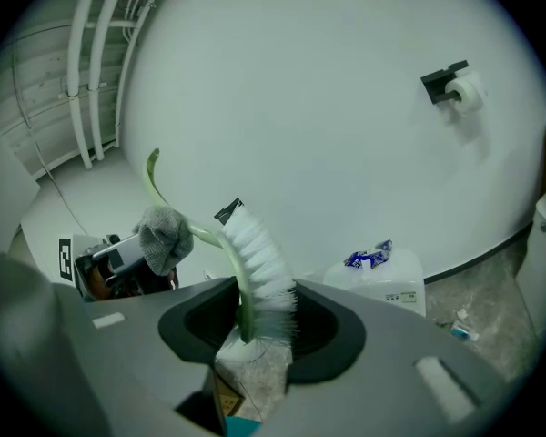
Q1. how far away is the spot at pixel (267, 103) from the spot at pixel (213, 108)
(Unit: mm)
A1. 273 mm

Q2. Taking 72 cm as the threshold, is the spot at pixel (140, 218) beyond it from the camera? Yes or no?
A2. Yes

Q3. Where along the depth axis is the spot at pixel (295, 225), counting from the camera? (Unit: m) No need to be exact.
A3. 0.71 m

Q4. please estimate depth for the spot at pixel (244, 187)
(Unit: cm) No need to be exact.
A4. 69 cm

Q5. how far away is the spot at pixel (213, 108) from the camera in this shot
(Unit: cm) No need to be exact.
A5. 49 cm

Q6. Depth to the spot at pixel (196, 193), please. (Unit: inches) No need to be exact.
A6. 35 in

